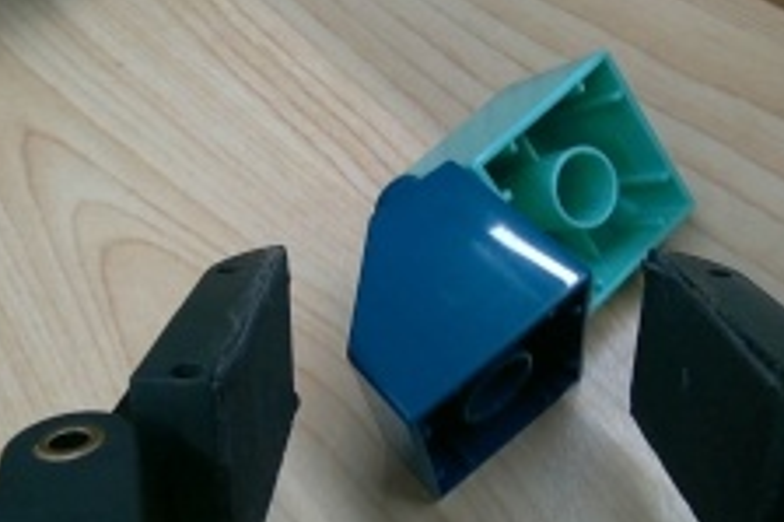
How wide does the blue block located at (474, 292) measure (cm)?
3 centimetres wide.
